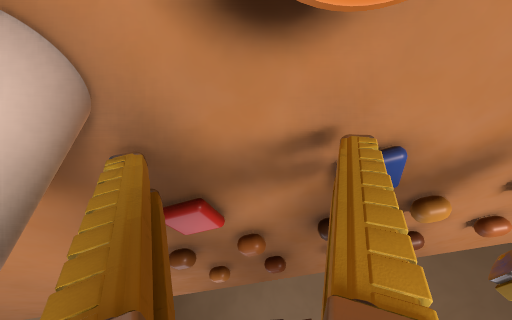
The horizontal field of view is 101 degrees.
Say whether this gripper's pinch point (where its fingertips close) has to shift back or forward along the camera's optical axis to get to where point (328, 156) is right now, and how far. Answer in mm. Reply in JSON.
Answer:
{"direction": "forward", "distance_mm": 32}

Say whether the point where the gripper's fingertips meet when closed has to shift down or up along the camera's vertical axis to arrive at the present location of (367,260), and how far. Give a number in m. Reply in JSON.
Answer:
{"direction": "down", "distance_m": 0.022}

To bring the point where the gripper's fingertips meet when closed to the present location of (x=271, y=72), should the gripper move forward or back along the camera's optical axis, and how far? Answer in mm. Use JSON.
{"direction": "back", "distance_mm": 29}

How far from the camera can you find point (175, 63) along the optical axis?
0.110 meters

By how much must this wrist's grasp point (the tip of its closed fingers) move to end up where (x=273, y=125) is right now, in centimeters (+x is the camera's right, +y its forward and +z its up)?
(2.0, 0.1, 3.1)

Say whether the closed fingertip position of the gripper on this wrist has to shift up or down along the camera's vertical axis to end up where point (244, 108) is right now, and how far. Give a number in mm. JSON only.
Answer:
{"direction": "up", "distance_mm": 40}

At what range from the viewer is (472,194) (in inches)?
10.01

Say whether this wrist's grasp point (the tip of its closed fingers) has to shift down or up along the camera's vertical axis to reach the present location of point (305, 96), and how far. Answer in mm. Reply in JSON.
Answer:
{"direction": "up", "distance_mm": 46}

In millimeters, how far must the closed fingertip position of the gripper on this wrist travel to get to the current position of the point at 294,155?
49

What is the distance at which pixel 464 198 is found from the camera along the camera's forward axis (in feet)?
0.857

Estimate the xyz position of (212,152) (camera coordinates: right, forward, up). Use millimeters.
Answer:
(-33, 164, 6)

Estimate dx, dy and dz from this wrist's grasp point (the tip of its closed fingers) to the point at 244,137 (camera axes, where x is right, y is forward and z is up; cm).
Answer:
(-0.1, 0.8, 2.3)

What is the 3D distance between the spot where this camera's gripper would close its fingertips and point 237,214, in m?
0.117

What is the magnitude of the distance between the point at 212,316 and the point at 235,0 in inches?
140.28

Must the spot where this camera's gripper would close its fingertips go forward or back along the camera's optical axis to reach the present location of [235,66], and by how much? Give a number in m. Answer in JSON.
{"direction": "back", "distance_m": 0.033}

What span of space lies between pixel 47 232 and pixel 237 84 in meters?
0.290

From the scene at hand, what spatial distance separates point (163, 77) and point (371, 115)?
13.4cm

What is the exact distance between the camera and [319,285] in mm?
2658

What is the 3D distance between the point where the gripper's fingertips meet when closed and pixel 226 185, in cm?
6.0

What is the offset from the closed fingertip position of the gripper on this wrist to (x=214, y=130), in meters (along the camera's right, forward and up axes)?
(-0.021, 0.001, 0.027)
